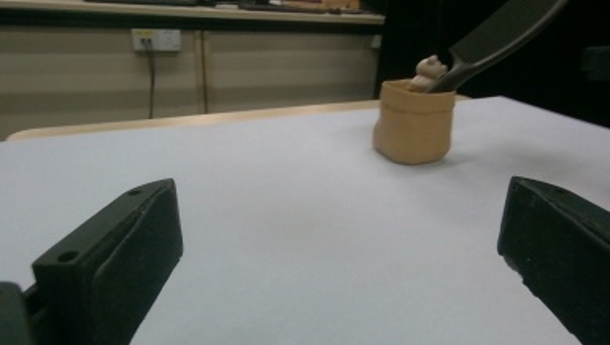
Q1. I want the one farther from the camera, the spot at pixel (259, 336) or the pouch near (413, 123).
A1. The pouch near (413, 123)

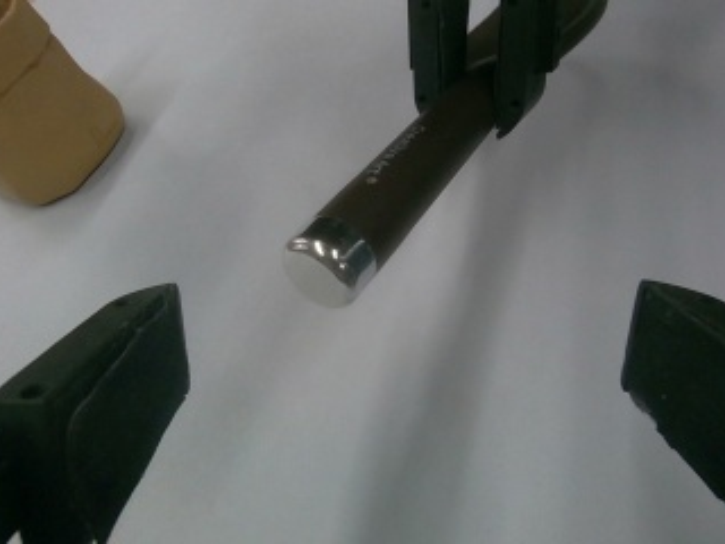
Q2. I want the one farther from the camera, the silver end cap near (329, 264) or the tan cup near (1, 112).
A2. The tan cup

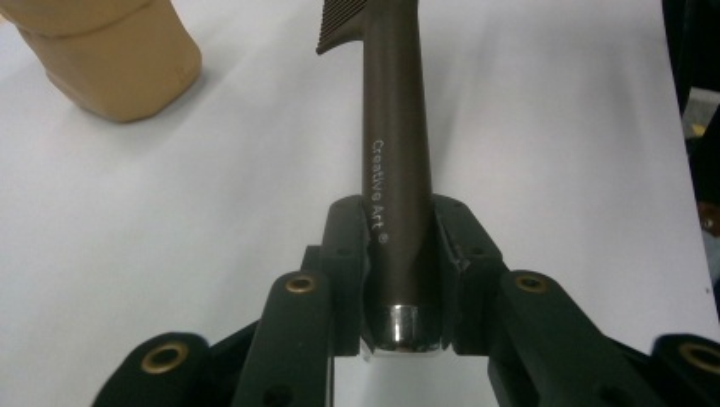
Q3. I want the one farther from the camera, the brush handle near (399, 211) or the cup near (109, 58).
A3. The cup

